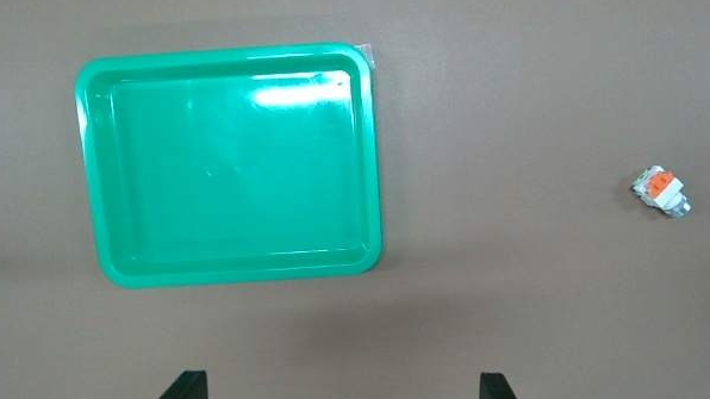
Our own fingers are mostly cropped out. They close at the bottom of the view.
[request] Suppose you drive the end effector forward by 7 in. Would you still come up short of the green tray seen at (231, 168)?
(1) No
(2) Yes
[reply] (2)
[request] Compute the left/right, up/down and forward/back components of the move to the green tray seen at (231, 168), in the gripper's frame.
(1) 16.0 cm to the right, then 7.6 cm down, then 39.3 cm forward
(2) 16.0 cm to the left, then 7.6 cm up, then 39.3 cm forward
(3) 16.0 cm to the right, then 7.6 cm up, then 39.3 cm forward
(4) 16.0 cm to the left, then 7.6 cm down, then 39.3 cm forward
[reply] (2)
